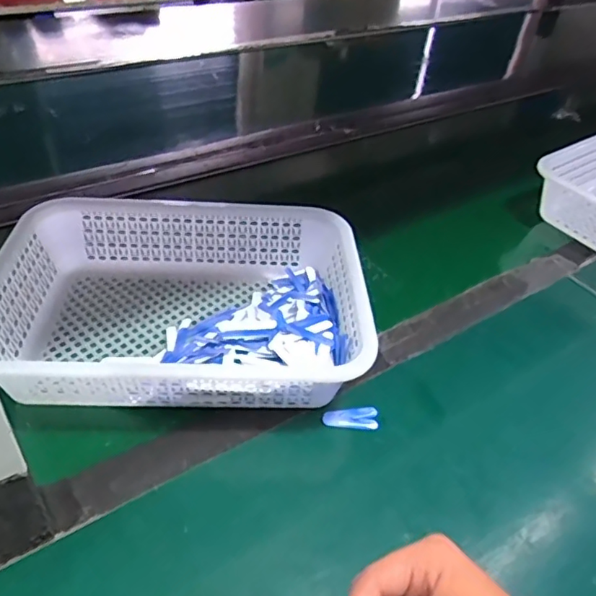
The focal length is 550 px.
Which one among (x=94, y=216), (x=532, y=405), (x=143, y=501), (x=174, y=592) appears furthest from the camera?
(x=94, y=216)

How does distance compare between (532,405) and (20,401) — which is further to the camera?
(532,405)

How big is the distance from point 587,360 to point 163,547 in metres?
0.501

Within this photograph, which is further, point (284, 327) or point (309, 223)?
point (309, 223)

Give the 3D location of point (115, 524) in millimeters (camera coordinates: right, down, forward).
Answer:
(-142, 176, 425)

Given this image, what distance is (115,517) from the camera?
429mm

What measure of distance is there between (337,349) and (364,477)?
118mm

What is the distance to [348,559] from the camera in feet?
1.426

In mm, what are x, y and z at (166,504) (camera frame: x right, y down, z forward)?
(-106, 166, 443)

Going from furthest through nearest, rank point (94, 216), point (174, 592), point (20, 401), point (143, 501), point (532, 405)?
1. point (94, 216)
2. point (532, 405)
3. point (20, 401)
4. point (143, 501)
5. point (174, 592)

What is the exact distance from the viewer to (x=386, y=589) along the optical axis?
1.021ft

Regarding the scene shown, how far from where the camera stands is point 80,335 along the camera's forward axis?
0.573m

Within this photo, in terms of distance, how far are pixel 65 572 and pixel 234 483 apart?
0.458 ft

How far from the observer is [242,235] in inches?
25.61

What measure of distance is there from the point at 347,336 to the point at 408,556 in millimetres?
235

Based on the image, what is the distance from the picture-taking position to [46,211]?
1.966 feet

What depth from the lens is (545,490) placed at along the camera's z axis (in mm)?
483

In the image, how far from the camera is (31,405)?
0.498 meters

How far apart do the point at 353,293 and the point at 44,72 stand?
2.941ft

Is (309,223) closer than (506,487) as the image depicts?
No

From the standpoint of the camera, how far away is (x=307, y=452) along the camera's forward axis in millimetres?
491

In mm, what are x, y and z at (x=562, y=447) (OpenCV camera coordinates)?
(253, 143, 530)

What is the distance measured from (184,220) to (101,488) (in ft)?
1.021
